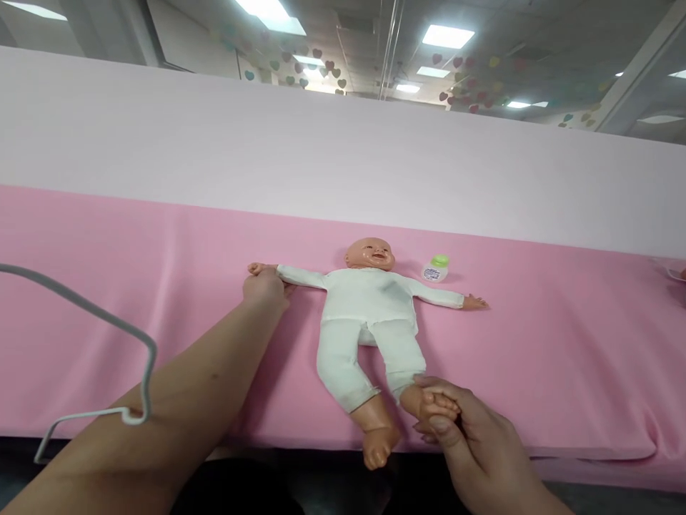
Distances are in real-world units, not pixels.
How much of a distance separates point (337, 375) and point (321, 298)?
7.96 inches

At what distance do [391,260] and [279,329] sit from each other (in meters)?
0.276

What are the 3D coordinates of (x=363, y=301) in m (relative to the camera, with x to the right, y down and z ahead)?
(0.038, 0.102, 0.400)

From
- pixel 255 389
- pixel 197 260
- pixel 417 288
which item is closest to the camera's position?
pixel 255 389

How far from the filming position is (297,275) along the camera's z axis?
1.568 feet

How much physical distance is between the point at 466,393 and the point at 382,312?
175 millimetres

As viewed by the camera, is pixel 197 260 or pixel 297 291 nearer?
pixel 297 291

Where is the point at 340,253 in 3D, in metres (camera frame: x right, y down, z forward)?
(-0.005, -0.013, 0.640)

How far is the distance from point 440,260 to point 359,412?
402 millimetres

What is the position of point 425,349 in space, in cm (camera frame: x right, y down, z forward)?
(14.2, 21.0, 37.7)

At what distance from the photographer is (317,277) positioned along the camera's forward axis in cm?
48.8

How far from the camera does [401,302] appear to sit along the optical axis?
40.0cm

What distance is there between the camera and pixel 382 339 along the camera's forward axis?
1.099ft

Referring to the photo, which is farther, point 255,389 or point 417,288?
point 417,288

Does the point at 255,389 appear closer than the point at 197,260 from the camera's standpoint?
Yes

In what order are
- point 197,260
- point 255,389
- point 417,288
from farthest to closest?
point 197,260
point 417,288
point 255,389

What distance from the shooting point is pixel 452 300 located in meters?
0.454

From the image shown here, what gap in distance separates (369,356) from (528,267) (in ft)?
2.309

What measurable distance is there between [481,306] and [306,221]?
598 mm

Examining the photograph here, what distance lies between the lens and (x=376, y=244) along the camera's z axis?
510 millimetres

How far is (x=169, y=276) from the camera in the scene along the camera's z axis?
1.750 ft

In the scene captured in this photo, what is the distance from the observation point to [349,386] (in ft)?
0.924

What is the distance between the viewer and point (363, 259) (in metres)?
0.480
